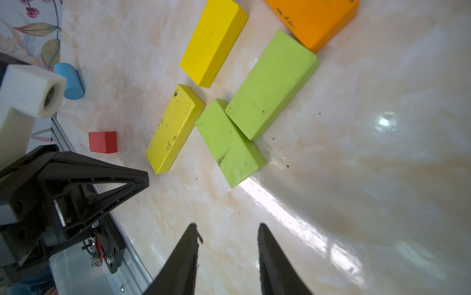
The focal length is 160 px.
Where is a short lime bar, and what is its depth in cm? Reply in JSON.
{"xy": [229, 142], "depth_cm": 12.4}
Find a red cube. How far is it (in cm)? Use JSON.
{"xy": [103, 142], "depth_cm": 24.1}
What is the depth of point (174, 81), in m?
0.172
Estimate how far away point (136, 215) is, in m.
0.234
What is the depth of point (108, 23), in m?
0.238
